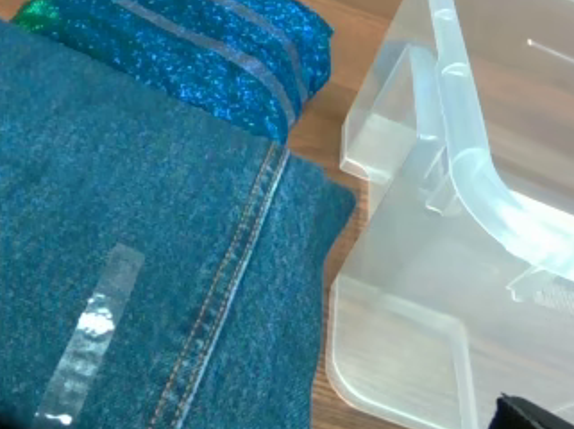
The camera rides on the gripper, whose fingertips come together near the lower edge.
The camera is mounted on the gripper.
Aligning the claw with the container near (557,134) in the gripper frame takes 25 cm right and 6 cm down.
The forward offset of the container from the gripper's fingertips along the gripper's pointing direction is 33 cm.
